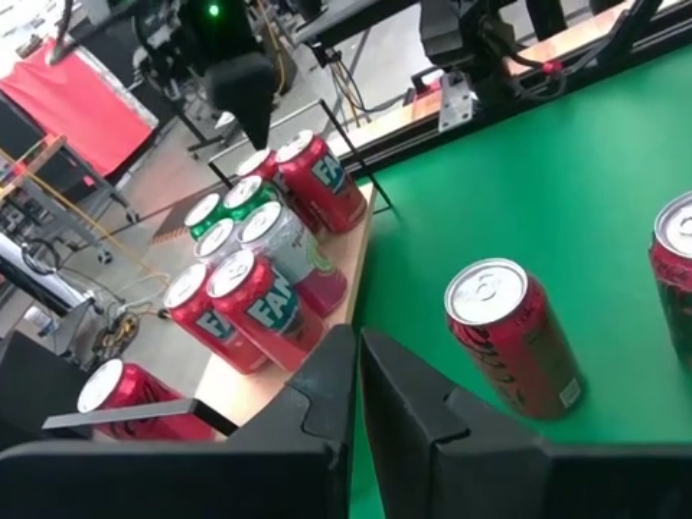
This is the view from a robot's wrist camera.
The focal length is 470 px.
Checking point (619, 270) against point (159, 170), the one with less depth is point (619, 270).
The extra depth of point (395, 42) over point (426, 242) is 2955 mm.
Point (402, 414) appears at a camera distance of 70 mm.
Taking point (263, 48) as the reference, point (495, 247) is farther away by 80 mm.
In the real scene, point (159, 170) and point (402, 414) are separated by 5382 mm, point to point.
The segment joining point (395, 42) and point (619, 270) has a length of 3521 mm.
